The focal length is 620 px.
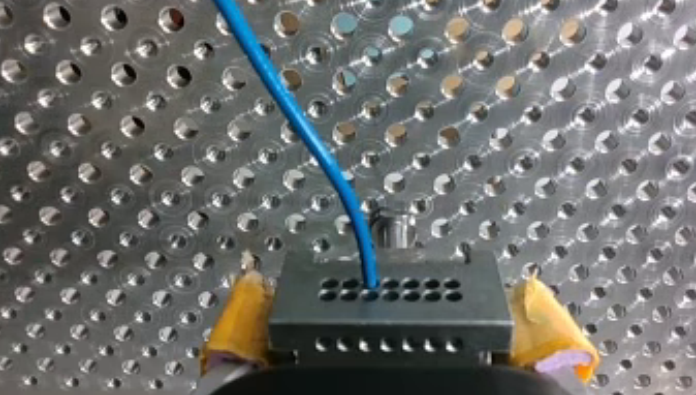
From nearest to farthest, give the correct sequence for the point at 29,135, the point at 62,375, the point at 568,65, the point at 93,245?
the point at 568,65 < the point at 29,135 < the point at 93,245 < the point at 62,375

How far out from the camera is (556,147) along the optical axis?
0.236m

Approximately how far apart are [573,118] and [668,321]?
0.360 ft

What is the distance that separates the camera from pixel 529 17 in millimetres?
215

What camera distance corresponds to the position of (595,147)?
23.5cm

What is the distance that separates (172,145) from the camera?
0.805ft

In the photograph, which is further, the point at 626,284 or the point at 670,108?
the point at 626,284

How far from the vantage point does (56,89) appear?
0.238 meters

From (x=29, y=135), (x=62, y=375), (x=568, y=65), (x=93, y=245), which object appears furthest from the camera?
(x=62, y=375)

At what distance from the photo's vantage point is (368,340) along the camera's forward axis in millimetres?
119

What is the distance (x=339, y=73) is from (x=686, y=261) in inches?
6.49

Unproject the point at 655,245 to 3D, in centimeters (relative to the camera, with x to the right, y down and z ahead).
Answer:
(12.8, 2.0, 25.3)

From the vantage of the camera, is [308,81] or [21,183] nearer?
[308,81]

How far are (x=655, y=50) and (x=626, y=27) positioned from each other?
0.014 meters

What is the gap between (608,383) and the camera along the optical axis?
289 millimetres

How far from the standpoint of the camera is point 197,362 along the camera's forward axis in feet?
0.969

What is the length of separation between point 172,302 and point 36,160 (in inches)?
3.17

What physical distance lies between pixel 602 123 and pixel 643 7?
0.043 metres

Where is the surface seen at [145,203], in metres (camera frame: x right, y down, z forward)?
(-0.082, 0.003, 0.258)

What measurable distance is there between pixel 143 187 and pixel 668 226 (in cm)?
21.3

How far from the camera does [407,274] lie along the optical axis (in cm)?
12.9

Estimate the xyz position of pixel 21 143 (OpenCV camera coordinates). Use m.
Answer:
(-0.126, -0.021, 0.249)

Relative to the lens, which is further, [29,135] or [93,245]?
[93,245]
